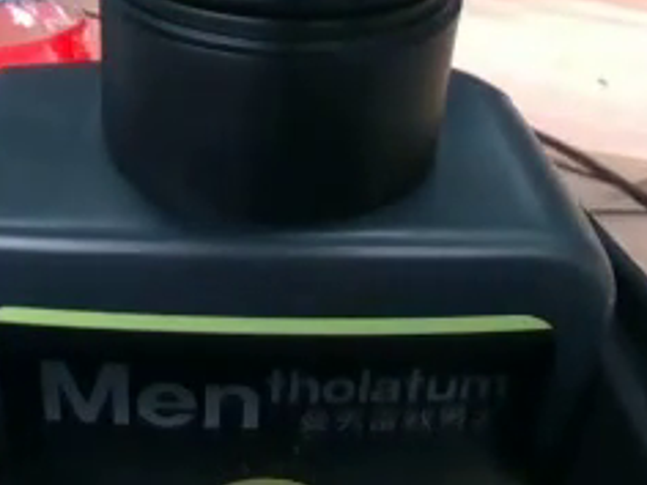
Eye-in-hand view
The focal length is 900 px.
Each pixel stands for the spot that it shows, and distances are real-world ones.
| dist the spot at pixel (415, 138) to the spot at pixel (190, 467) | 0.040 m |
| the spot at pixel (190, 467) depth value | 0.092 m |
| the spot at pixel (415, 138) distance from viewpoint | 0.087 m |
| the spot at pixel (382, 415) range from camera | 0.091 m |
